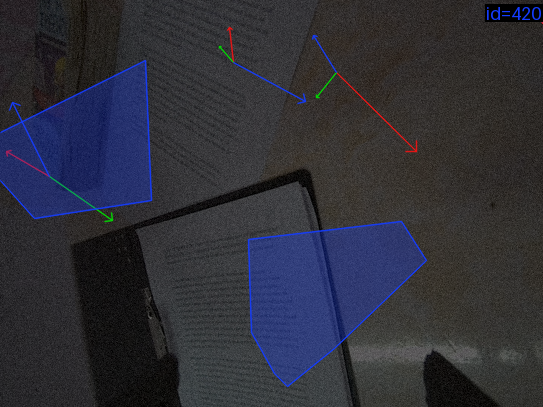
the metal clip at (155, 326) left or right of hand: left
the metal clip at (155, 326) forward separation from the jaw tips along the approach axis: 14.6 cm
